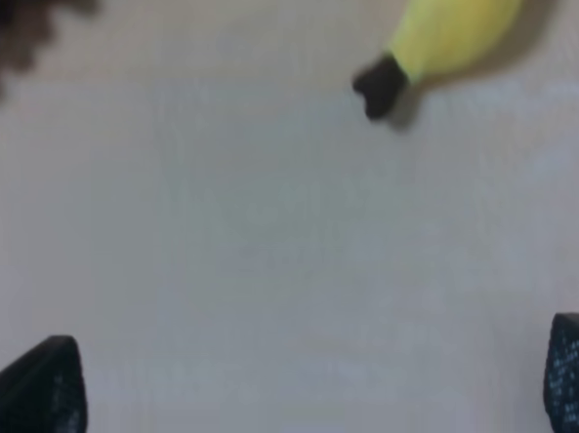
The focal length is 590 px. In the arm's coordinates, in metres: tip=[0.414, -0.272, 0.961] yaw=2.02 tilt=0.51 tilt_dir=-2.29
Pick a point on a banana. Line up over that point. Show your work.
Banana: pixel (463, 6)
Going straight down, the gripper lands at: (356, 284)
Offset right in the picture ≈ 0.051 m
Offset up in the picture ≈ 0.126 m
Picture right, in the arm's axes = (cos(yaw), sin(yaw)) = (cos(2.02), sin(2.02)) = (-0.434, 0.901)
Picture up, in the arm's axes = (-sin(yaw), cos(yaw)) = (-0.901, -0.434)
Move = offset right × picture right + offset up × picture up = 0.051 × (-0.434, 0.901) + 0.126 × (-0.901, -0.434) = (-0.136, -0.009) m
New position = tip + move = (0.414, -0.272) + (-0.136, -0.009) = (0.278, -0.281) m
Distance to move = √((-0.136)² + (-0.009)²) = 0.136 m
Already lined up (within 0.02 m)? 0.136 ≥ 0.02, so no
